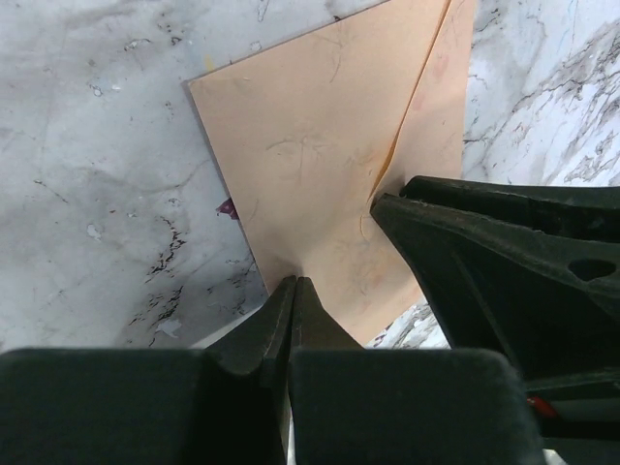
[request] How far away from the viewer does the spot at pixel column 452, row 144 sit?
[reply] 0.174 m.
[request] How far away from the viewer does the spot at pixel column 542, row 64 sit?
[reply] 0.190 m.
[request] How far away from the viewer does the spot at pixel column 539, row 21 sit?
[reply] 0.172 m.
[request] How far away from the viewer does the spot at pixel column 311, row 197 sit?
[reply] 0.137 m.
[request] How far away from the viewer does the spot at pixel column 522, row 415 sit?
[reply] 0.030 m.
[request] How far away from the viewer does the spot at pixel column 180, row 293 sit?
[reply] 0.124 m.
